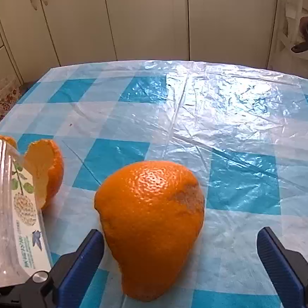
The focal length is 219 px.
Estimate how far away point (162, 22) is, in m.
0.785
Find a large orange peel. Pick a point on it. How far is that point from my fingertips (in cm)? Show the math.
Where the fingertips would meet: pixel (183, 235), depth ≈ 12.9 cm
Large orange peel: pixel (151, 224), depth ≈ 10.7 cm
Forward = object depth − fingertip depth = 10.7 − 12.9 = -2.2 cm
Right of the fingertips ≈ -1.6 cm
Down from the fingertips ≈ -1.2 cm
Straight-line distance = √(forward² + right² + down²) = √((-2.2)² + (-1.6)² + (-1.2)²) = 3.0 cm
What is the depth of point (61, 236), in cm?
14.0
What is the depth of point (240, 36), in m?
0.784
